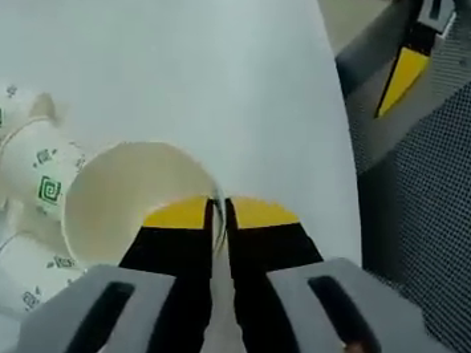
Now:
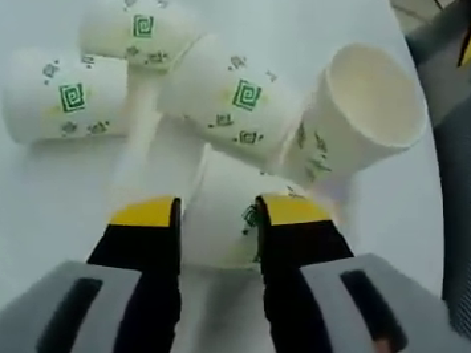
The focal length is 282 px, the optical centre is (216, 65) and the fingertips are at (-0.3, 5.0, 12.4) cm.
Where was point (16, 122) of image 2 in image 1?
out of view
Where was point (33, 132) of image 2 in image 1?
out of view
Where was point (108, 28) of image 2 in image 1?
out of view
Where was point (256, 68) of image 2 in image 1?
[65, 157]
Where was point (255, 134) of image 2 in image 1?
[60, 223]
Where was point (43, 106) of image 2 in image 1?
out of view
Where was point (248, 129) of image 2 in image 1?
[58, 220]
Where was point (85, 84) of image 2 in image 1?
out of view
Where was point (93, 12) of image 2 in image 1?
out of view
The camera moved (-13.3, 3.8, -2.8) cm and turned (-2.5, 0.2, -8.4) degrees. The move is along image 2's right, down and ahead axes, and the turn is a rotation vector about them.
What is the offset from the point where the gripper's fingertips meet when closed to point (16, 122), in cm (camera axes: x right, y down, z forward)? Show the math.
In image 1: out of view, so can't triangulate
Depth by eye ~ 14.5 cm
Right of the camera ~ -12.8 cm
Down from the camera ~ 3.7 cm
From the fingertips = (right, down, depth) - fingertips = (-12.8, 3.7, 14.5) - (-0.3, 5.0, 12.4) = (-12.5, -1.3, 2.1) cm
Would closing now pinch that exact spot? no
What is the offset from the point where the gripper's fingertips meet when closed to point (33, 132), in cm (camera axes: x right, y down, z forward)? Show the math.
In image 1: out of view, so can't triangulate
Depth by eye ~ 15.3 cm
Right of the camera ~ -12.0 cm
Down from the camera ~ 4.3 cm
From the fingertips = (right, down, depth) - fingertips = (-12.0, 4.3, 15.3) - (-0.3, 5.0, 12.4) = (-11.7, -0.7, 2.9) cm
Would closing now pinch that exact spot? no
